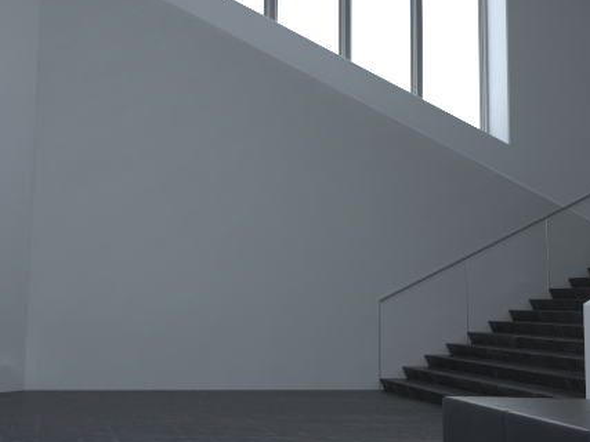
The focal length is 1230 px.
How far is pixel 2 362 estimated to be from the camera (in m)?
15.2

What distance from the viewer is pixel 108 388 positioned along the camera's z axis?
16184 millimetres

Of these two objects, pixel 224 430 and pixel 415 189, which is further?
pixel 415 189

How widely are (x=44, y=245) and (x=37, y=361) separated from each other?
1.49m

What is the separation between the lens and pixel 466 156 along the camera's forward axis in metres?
19.1

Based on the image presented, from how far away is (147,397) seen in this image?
601 inches

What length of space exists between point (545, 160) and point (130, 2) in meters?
7.19

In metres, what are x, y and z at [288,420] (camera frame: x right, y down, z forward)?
(-0.09, 2.04, 12.93)

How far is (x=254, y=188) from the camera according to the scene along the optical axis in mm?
17344

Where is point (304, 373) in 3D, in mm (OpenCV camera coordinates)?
(113, 2119, 17560)

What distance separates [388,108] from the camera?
18466 millimetres

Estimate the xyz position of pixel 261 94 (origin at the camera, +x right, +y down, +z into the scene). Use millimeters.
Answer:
(-468, -1801, 17479)

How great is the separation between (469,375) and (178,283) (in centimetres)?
397

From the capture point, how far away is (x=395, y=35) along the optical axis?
1933cm

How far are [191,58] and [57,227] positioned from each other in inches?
121

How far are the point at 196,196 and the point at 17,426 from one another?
20.1 feet

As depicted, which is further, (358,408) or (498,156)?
(498,156)

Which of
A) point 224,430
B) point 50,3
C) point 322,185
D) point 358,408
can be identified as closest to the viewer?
point 224,430

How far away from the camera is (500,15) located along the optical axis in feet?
64.7

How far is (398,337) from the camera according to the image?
1832 centimetres

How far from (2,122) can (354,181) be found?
5469mm

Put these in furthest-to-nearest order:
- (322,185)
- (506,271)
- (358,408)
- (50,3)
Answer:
(506,271) > (322,185) > (50,3) > (358,408)

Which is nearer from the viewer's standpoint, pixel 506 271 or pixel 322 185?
pixel 322 185
